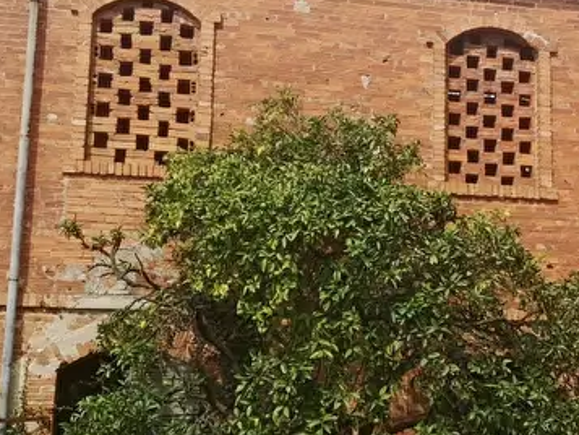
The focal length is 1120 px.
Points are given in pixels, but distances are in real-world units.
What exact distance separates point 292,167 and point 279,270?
106 centimetres

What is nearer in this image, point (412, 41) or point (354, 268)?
point (354, 268)

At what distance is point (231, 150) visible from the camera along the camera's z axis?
10.2 meters

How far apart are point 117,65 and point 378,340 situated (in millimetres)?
4386

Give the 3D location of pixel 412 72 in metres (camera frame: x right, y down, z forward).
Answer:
(1.26, -1.48, 11.45)

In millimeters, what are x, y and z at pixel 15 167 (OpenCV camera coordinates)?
(-2522, -456, 11009)

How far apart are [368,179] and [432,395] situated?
1814mm

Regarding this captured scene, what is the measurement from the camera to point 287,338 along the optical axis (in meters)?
8.91

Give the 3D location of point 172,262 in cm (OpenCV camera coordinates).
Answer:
(-103, 40, 1034)

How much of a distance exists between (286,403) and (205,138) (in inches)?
139

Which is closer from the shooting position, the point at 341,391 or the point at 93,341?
the point at 341,391

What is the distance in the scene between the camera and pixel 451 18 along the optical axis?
11596 millimetres

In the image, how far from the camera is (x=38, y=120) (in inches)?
437

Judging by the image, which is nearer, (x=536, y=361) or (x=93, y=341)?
(x=536, y=361)

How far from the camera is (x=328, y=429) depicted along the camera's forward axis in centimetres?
841

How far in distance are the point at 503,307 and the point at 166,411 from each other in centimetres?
298

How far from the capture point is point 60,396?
35.3 ft

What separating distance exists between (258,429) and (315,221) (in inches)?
63.9

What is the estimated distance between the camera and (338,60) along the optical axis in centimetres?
1141

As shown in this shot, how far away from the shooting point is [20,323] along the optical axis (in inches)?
420

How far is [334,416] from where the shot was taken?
8.47m
